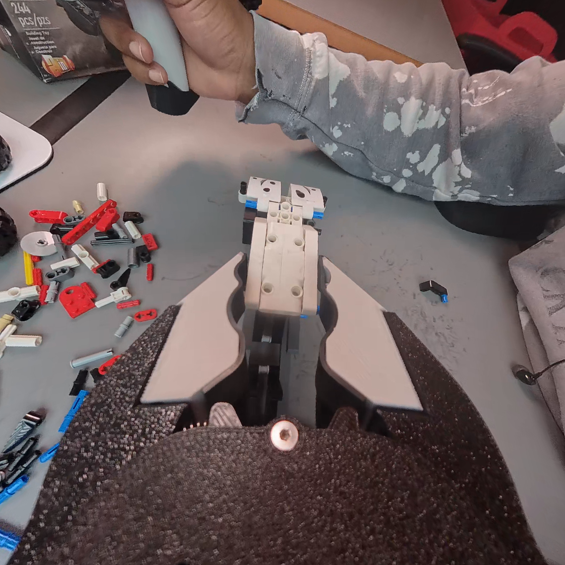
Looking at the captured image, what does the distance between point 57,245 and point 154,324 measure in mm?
176

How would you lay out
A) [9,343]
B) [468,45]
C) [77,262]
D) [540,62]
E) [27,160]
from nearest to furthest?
[9,343] → [77,262] → [27,160] → [540,62] → [468,45]

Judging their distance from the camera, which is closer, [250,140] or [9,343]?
[9,343]

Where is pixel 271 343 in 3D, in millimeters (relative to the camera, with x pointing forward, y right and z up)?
(174, -8, -45)

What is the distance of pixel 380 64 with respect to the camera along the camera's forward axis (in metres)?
0.238

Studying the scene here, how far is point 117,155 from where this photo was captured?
0.250 metres

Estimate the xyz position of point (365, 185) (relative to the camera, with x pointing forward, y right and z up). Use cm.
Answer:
(32.6, 11.5, 13.4)

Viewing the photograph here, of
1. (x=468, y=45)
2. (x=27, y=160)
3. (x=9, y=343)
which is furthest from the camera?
(x=468, y=45)

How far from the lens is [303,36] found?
21.7 cm

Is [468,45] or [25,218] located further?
[468,45]

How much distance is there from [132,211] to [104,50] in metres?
0.218

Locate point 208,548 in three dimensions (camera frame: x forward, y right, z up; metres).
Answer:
(0.038, -0.012, -0.042)

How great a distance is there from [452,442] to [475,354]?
10.13 inches

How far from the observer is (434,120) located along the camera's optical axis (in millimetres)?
252

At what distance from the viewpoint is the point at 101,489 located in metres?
0.046

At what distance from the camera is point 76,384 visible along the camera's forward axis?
6.19 inches

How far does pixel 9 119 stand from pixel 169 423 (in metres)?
0.355

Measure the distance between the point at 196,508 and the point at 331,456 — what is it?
0.026 m

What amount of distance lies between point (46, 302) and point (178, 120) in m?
0.250

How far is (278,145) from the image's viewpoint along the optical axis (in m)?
0.319

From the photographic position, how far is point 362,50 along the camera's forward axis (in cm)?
47.6

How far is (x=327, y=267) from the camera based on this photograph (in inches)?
4.74

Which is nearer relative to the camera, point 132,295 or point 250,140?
point 132,295
